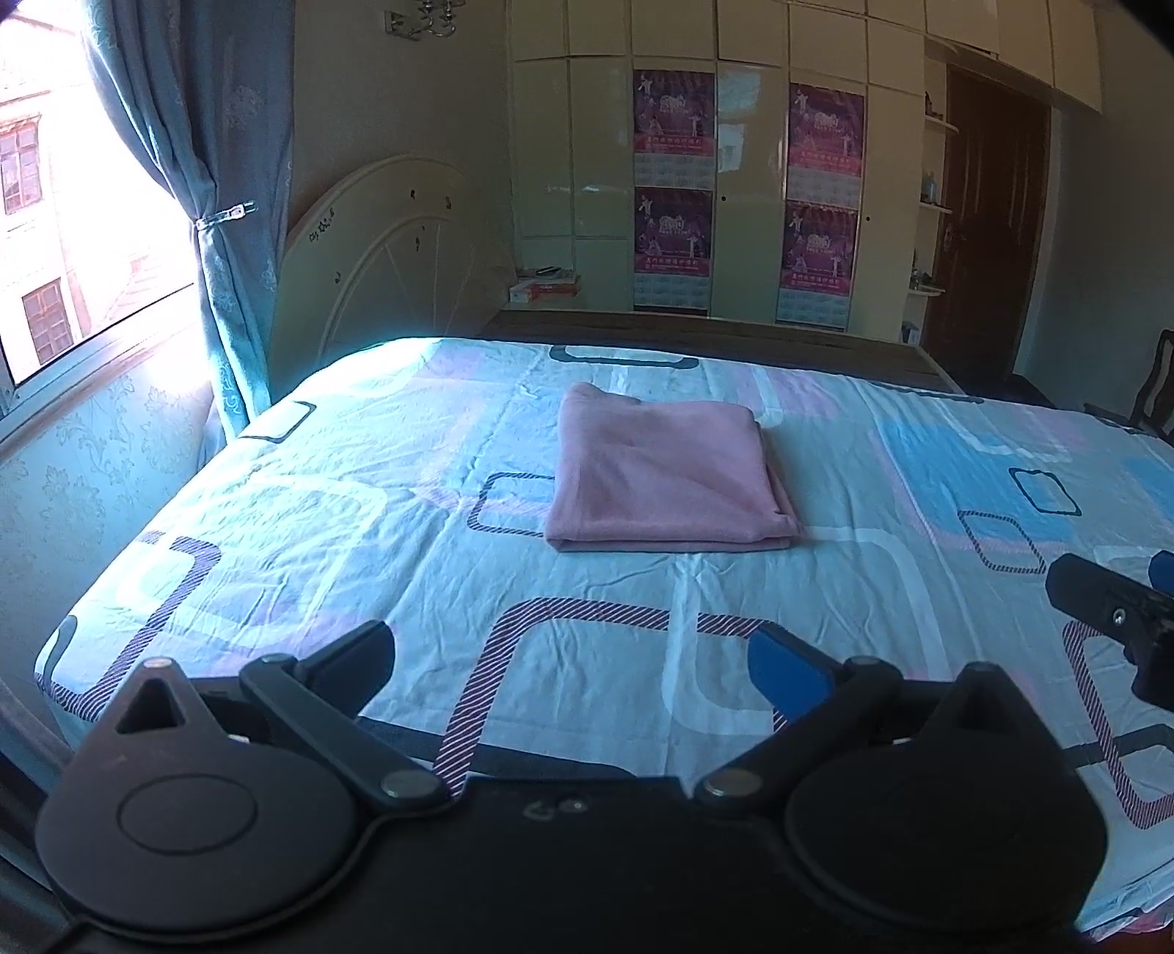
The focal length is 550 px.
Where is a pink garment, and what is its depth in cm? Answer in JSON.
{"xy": [650, 478], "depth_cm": 54.6}
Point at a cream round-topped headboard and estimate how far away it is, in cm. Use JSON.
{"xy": [397, 253], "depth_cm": 143.2}
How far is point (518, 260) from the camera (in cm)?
268.6
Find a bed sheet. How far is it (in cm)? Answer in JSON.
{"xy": [393, 492], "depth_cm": 59.4}
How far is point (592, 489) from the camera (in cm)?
53.0
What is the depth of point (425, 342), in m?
0.968
